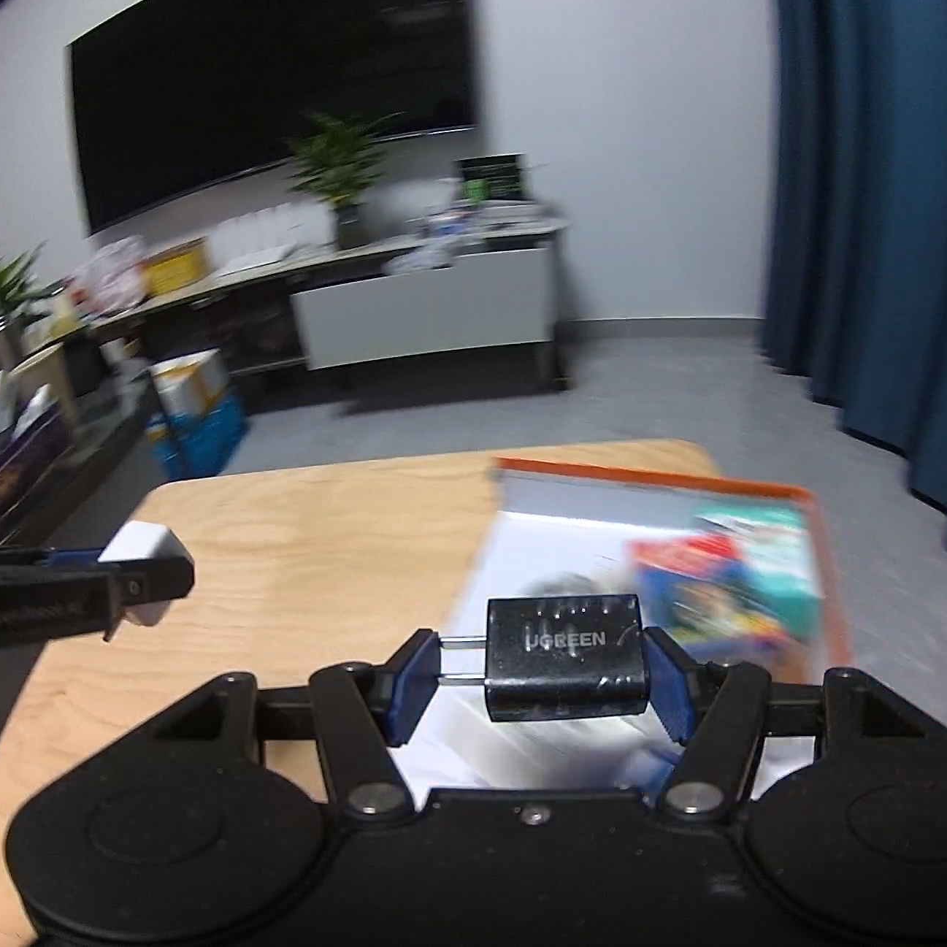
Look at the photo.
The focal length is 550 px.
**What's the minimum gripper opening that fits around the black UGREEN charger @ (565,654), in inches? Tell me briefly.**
About 1.4 inches across.

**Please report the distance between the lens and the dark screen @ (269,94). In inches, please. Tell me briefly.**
About 43.2 inches from the camera.

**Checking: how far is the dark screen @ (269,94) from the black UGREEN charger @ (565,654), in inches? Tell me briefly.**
Just about 70.5 inches.

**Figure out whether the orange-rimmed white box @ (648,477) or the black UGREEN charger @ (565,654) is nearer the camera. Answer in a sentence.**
The black UGREEN charger is closer.

